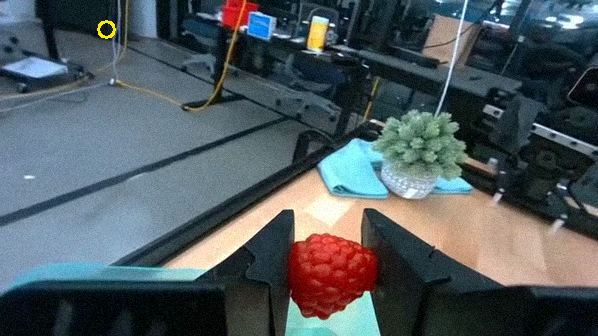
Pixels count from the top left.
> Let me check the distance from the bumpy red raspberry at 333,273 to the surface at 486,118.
About 39.1 centimetres
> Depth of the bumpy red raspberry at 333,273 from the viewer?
About 8.4 centimetres
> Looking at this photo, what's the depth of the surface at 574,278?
About 43.2 centimetres
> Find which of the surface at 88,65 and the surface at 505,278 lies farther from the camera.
The surface at 88,65
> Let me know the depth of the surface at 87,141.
About 197.4 centimetres
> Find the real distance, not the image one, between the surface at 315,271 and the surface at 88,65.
About 393.6 centimetres
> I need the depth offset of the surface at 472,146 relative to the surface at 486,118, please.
About 52.2 centimetres
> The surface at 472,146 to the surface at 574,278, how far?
About 54.2 centimetres
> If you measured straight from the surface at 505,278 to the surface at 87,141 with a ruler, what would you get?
About 233.2 centimetres
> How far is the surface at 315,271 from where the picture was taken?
About 8.4 centimetres
